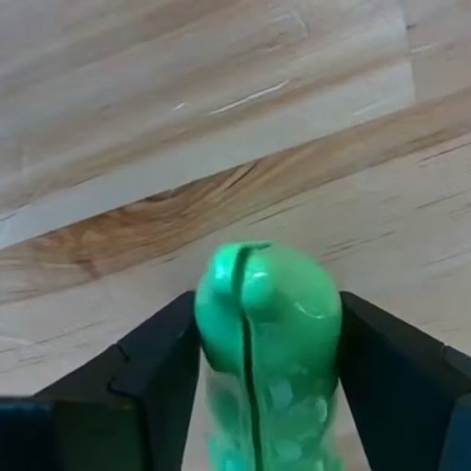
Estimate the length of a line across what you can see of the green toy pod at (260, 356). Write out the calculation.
True size ≈ 2.7 cm
Endpoints: (206, 356), (335, 356)
Size in pixels = 335 − 206 = 129 px
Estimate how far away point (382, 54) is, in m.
0.08
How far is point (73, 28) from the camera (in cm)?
7.9
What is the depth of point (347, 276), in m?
0.11
